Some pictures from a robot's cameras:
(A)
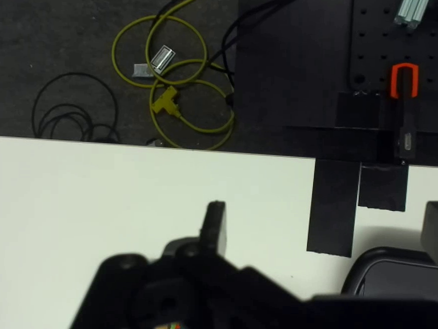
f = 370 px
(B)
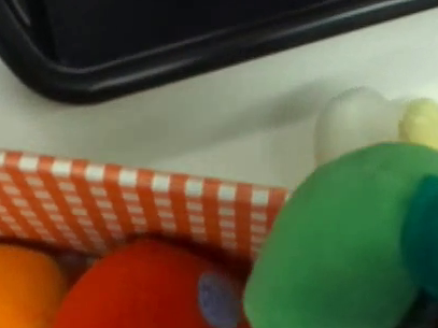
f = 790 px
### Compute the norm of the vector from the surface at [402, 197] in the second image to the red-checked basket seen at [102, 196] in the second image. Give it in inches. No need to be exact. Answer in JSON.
{"answer_in": 5}

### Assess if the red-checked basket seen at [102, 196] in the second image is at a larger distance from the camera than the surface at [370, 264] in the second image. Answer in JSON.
{"answer": true}

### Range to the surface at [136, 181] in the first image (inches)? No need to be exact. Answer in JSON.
{"answer_in": 19}

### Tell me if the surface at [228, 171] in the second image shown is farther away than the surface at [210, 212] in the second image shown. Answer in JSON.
{"answer": true}

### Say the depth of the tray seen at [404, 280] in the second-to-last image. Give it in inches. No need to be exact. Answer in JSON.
{"answer_in": 15}

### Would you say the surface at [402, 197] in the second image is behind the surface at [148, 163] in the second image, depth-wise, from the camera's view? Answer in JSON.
{"answer": false}

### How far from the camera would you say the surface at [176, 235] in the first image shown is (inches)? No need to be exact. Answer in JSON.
{"answer_in": 18}

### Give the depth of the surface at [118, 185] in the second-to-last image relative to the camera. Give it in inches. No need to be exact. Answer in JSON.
{"answer_in": 19}

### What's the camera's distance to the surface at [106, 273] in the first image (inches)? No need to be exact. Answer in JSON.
{"answer_in": 4}

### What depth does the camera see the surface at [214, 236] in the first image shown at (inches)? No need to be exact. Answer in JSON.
{"answer_in": 5}

